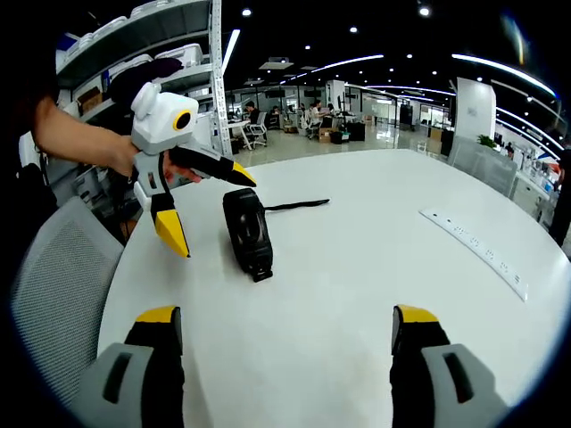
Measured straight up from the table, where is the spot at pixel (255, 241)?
about 44 millimetres
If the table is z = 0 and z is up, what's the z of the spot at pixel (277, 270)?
about 0 millimetres
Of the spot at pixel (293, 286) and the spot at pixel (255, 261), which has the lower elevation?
the spot at pixel (293, 286)
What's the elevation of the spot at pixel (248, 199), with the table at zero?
about 82 millimetres
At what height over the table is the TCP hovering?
about 54 millimetres
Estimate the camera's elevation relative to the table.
about 176 millimetres
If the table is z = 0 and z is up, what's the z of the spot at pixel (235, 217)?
about 71 millimetres
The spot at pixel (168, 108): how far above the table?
about 202 millimetres
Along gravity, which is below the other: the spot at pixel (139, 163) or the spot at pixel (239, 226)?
the spot at pixel (239, 226)
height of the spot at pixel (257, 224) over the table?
about 61 millimetres
